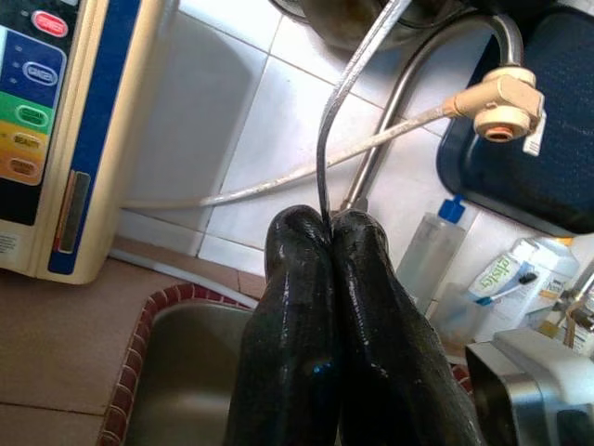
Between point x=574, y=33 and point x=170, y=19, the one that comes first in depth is point x=170, y=19.
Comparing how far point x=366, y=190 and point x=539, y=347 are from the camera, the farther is point x=366, y=190.
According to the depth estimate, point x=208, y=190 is 47.8 centimetres from the camera.
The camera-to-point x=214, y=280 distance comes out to 46.9 centimetres.
